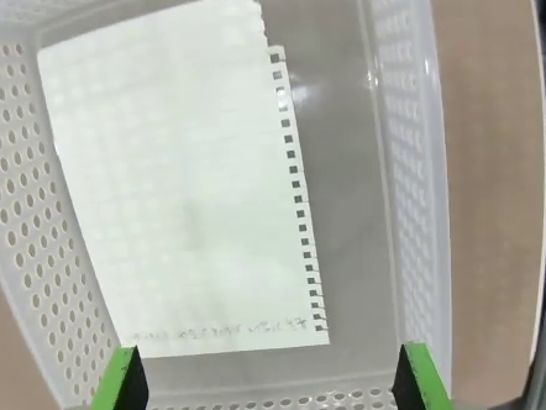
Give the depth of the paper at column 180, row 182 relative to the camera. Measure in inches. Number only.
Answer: 9.8
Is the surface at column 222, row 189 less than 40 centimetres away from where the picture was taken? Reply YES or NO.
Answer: YES
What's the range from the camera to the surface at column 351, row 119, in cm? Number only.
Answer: 23.1
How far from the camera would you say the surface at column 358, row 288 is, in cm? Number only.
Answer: 26.2
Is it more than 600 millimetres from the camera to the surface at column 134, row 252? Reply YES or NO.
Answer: NO
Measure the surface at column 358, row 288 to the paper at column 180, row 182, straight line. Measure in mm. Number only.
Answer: 121
